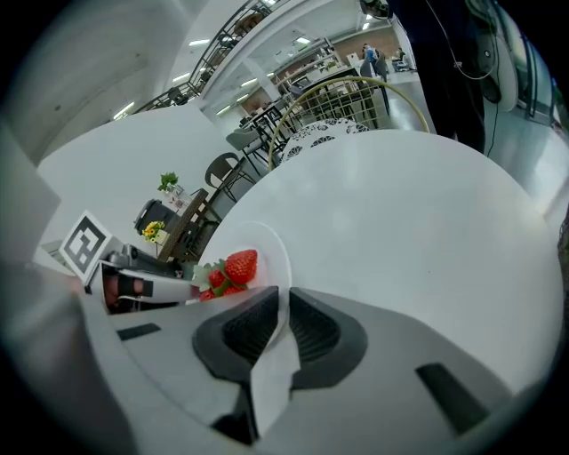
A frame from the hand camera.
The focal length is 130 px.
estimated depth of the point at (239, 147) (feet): 5
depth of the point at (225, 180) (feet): 6
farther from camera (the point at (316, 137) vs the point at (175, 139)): point at (175, 139)
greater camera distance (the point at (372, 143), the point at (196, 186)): point at (196, 186)
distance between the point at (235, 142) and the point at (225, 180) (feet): 2
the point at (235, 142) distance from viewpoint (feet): 5
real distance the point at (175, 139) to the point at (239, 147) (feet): 6
